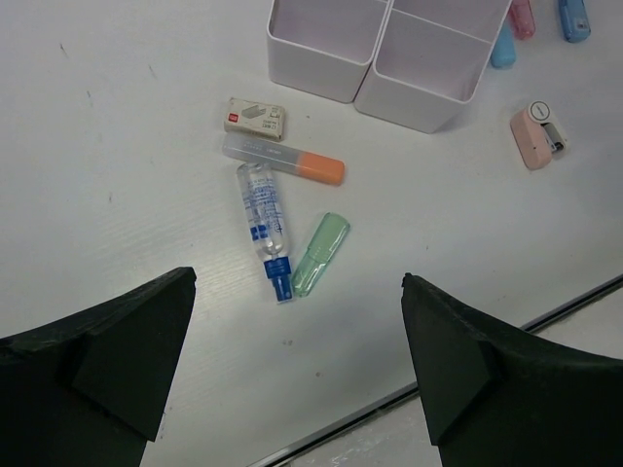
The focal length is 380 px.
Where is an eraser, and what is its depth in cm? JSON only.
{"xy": [256, 119], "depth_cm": 36.4}
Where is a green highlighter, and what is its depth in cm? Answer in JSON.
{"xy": [334, 228], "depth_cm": 36.5}
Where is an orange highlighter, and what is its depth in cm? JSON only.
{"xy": [310, 165], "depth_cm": 36.3}
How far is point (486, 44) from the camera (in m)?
0.32
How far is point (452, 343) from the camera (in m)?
0.10
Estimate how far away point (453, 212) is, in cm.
39.0
